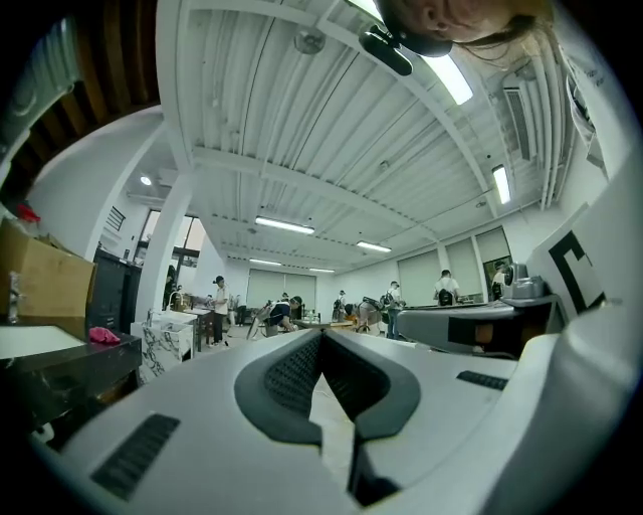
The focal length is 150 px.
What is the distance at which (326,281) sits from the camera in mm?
5753

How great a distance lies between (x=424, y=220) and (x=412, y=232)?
1.983ft

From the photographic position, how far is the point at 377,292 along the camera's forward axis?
510.7cm

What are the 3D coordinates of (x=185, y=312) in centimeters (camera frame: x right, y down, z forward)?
(-249.9, 107.3, 218.3)

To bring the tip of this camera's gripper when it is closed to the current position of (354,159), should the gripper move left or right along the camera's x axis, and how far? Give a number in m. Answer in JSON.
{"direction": "right", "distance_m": 0.476}

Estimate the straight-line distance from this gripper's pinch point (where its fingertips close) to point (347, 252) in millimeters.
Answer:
5069

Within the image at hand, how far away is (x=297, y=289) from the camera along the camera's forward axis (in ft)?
18.578

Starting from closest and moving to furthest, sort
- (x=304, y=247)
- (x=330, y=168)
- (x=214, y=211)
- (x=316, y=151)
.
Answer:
(x=316, y=151), (x=330, y=168), (x=214, y=211), (x=304, y=247)

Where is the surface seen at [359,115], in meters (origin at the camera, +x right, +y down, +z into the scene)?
(0.443, -1.592, 1.357)

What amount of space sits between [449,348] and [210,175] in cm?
310.9

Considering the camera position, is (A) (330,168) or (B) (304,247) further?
(B) (304,247)

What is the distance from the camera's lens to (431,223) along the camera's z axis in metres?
3.437

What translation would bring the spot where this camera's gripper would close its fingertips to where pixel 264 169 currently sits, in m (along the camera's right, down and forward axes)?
(-0.735, -1.167, 1.676)

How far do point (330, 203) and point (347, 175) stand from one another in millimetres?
762

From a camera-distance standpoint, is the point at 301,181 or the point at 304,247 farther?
the point at 304,247

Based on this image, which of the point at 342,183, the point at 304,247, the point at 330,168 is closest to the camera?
the point at 330,168

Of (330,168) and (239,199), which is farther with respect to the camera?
(239,199)

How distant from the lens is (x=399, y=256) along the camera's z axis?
17.167 ft

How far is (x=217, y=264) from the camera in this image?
5239 millimetres

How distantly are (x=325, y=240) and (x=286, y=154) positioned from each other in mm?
2804

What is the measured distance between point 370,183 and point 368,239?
2292mm

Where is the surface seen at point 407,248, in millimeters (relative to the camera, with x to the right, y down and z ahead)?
(3019, -192, 4883)

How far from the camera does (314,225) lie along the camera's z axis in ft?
12.299

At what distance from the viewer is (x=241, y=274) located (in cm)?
515.8

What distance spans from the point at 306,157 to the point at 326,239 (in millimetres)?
2686

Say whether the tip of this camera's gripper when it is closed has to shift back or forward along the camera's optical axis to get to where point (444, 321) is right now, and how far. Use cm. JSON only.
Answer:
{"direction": "back", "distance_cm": 2.5}

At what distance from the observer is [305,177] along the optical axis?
216.9 centimetres
